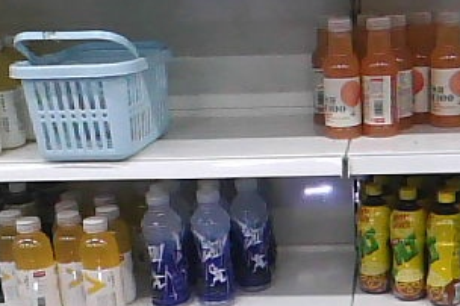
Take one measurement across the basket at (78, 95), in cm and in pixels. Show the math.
Physical span ≈ 25.0 cm
Endpoints: (24, 95), (167, 95)
Span in the image = 167 - 24 = 143 px
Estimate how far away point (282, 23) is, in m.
1.463
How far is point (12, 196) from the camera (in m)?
1.417
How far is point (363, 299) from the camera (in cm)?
122.4
